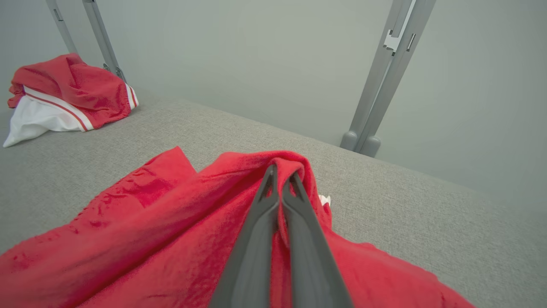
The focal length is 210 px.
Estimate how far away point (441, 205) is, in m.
0.261
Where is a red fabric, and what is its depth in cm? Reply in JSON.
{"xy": [61, 77], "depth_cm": 29.7}
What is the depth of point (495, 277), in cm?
19.1
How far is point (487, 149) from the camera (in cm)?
49.5
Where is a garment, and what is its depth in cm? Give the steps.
Location: (73, 96)
Edges: (57, 57), (72, 130)
Size in the image = √((72 - 57)² + (130 - 57)²) = 75 px
Physical size ≈ 11.3 cm
Distance = focal length · physical size / size in the image = 210 · 11.3 / 75 = 31.6 cm
